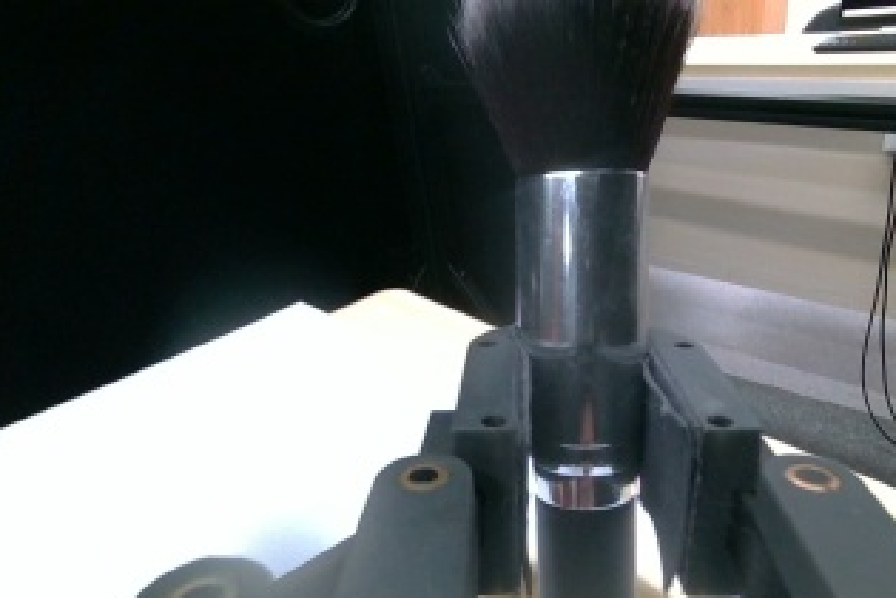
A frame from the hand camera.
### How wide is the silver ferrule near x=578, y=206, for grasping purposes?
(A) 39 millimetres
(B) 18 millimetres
(B)

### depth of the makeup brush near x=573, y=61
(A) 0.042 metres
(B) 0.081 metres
(B)

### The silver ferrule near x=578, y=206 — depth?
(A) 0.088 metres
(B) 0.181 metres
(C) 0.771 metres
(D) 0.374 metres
(A)

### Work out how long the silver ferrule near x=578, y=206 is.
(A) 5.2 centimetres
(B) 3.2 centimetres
(A)

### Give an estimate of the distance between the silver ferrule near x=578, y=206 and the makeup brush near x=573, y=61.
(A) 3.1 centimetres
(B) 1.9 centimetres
(B)

